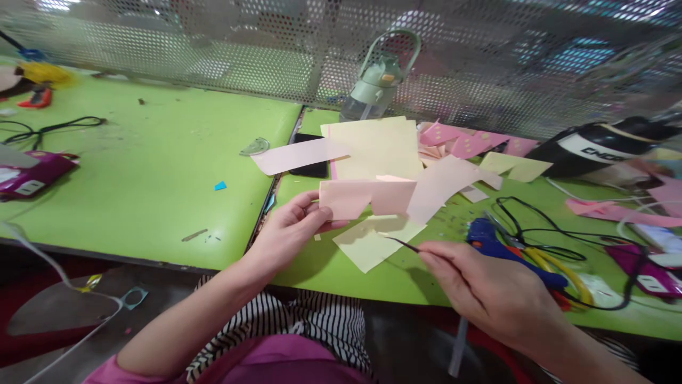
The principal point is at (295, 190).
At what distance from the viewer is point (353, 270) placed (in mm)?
236

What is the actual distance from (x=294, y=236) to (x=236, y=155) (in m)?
0.27

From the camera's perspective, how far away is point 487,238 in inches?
10.77

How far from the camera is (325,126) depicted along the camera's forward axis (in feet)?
1.45

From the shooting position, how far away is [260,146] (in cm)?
37.0

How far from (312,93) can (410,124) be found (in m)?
0.29

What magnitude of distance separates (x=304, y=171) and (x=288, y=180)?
44 mm

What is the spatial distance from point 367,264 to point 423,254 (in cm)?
10.4

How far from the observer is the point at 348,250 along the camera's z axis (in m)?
0.25

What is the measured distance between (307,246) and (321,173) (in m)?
0.18

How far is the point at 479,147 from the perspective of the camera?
404mm

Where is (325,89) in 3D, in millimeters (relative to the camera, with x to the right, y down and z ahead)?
(85, -378, 476)

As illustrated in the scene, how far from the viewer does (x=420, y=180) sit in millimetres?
355

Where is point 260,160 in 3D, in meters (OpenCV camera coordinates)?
(-0.069, -0.081, 0.341)

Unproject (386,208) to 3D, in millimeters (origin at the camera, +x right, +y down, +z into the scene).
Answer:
(121, 30, 222)

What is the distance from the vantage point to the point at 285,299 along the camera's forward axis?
1.571 feet

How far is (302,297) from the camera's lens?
481mm

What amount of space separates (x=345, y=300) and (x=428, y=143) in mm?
575
